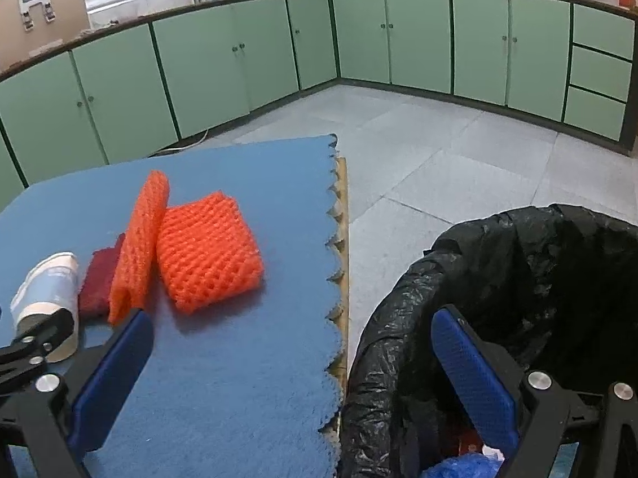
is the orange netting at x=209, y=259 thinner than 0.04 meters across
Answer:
no
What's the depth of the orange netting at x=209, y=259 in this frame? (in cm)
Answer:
~22.6 centimeters
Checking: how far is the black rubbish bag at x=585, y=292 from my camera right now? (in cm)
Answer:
~21.4 centimeters
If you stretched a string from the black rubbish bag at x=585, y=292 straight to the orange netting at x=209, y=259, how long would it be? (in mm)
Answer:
~311 millimeters
